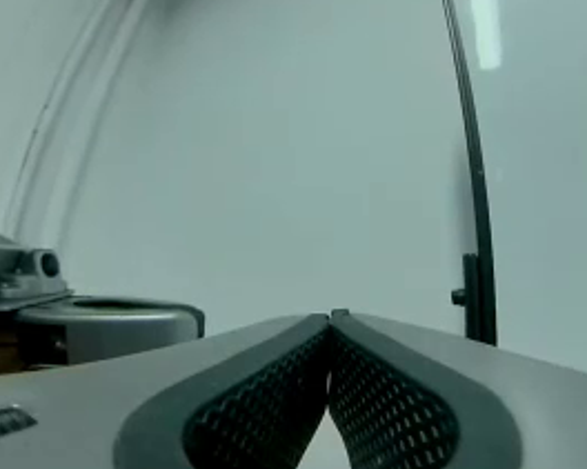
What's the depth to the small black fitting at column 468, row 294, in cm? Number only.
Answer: 38.0
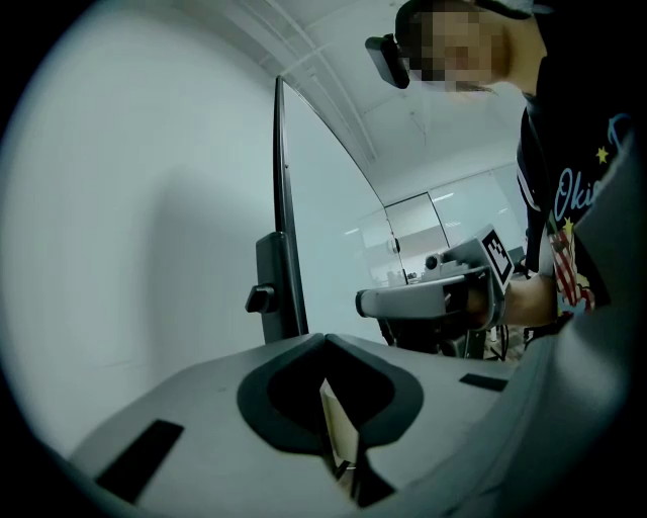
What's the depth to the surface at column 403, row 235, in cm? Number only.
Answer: 228.5
